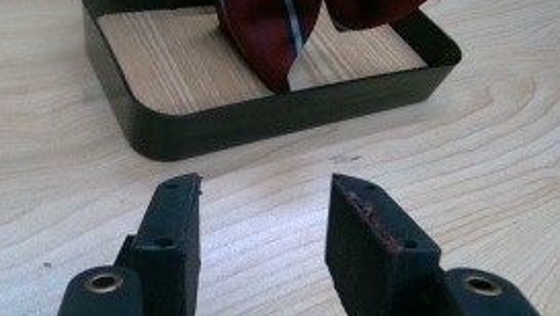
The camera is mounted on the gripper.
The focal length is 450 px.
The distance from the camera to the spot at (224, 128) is 19.7cm.
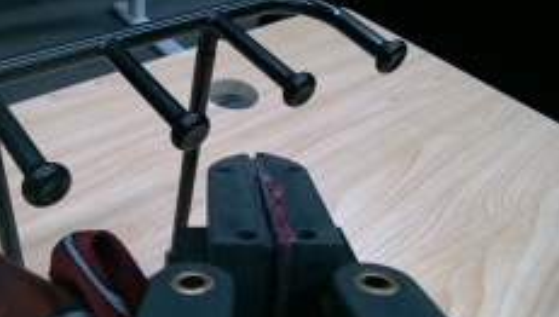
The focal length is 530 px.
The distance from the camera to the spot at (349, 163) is 44.6cm.
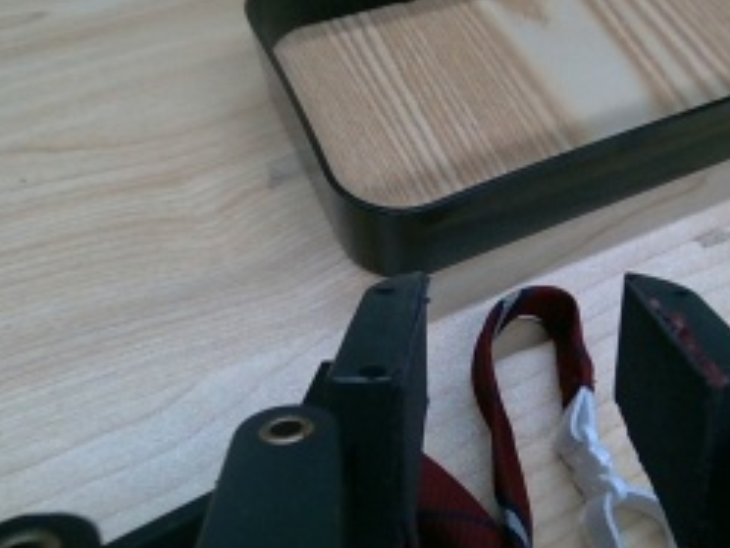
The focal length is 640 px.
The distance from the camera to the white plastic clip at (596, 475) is 13.3cm.
